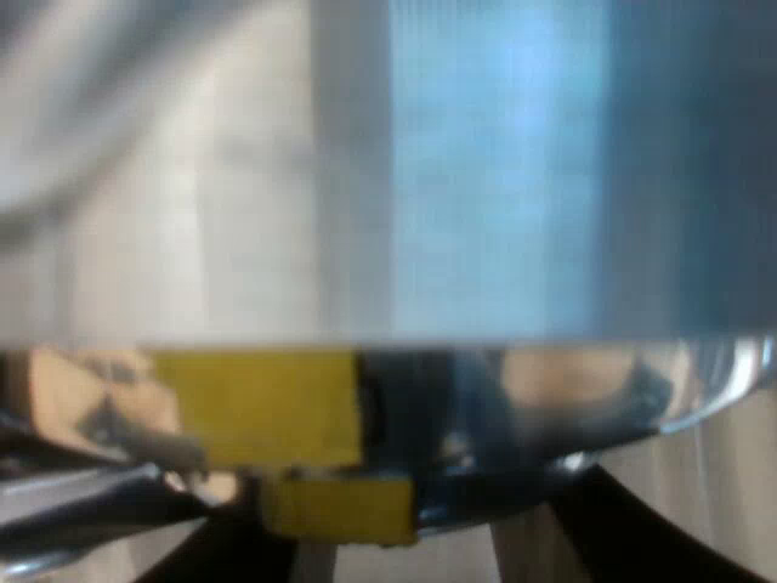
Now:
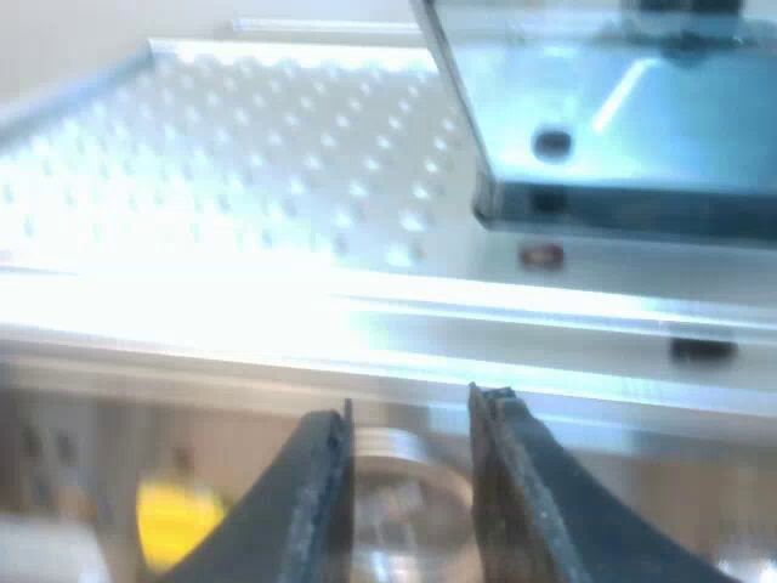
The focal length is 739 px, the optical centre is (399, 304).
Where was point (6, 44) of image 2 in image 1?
out of view
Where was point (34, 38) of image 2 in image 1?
out of view
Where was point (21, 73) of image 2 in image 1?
out of view
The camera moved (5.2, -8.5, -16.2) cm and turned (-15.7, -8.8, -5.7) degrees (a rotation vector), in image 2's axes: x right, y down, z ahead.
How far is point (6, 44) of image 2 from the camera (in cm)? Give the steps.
In image 1: out of view, so can't triangulate
Estimated depth ≈ 76.7 cm
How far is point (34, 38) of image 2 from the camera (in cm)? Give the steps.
In image 1: out of view, so can't triangulate
Estimated depth ≈ 75.9 cm
